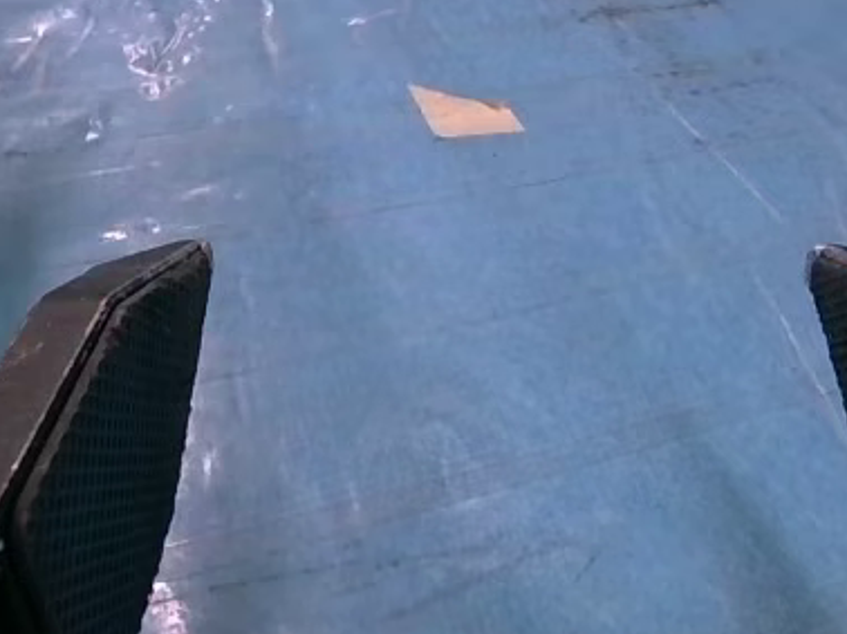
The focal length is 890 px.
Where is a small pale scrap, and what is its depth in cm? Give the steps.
Location: (453, 115)
Opposite edges: (419, 110), (522, 131)
Apparent size = sqrt((522 - 419)^2 + (131 - 110)^2) = 105 px
Actual size: about 2.8 cm
Depth = focal length * actual size / apparent size = 890 * 2.8 / 105 = 23.7 cm
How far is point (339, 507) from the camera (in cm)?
14.4
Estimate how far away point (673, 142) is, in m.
0.229
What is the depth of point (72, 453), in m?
0.066
